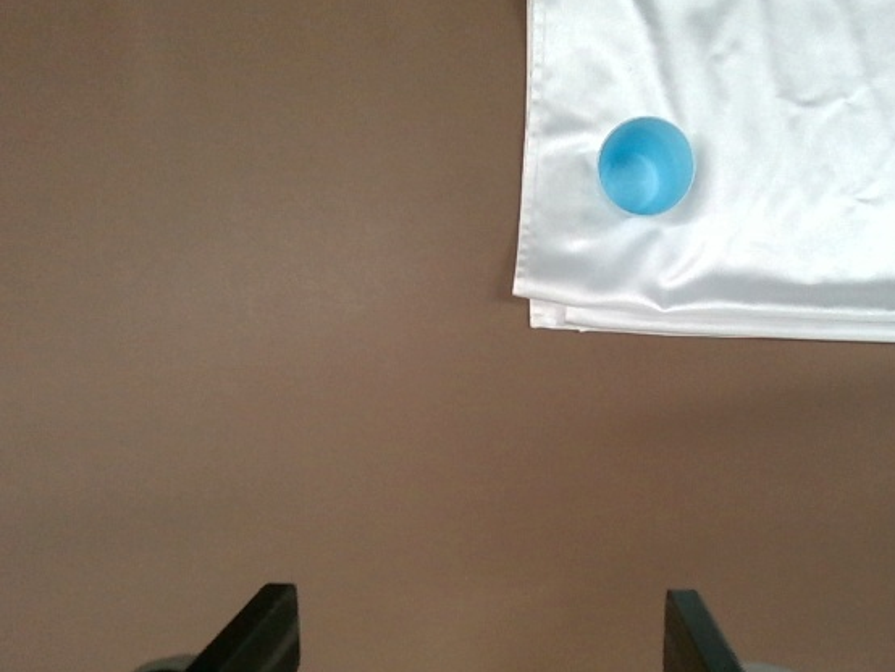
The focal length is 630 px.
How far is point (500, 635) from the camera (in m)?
0.635
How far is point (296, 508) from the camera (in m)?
0.618
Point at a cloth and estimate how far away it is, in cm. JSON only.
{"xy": [857, 120], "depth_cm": 55.6}
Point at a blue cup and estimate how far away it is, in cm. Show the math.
Location: (648, 165)
Opposite edges: (646, 118), (646, 214)
Span in pixels = 214 - 118 = 96 px
Real span ≈ 7.7 cm
Depth = focal length × real span / span in pixels = 630 × 7.7 / 96 = 50.5 cm
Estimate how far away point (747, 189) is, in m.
0.565
